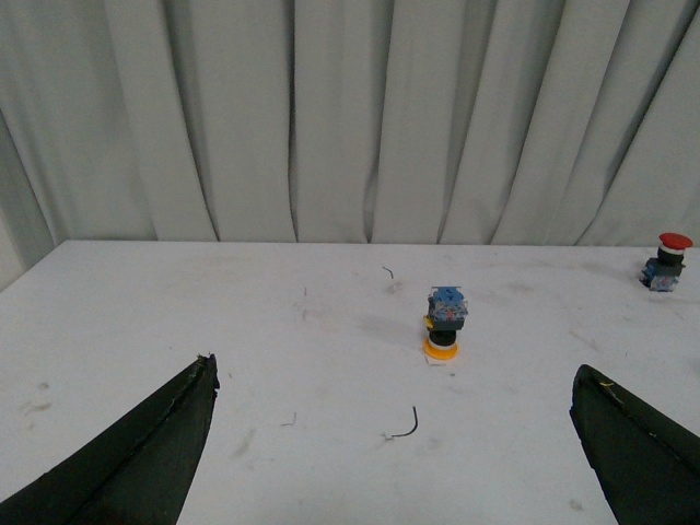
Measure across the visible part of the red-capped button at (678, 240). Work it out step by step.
Physical size ≈ 3.6 cm
Endpoints: (662, 240), (691, 240)
Size in pixels = 691 − 662 = 29 px
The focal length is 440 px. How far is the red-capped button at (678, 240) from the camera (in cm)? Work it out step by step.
Distance = focal length × physical size / size in pixels = 440 × 3.6 / 29 = 54.6 cm
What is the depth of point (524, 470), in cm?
36.1
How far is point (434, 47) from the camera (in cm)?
50.9
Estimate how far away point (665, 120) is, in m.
0.58
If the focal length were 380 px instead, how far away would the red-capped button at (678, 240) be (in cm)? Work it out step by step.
Distance = focal length × physical size / size in pixels = 380 × 3.6 / 29 = 47.2 cm
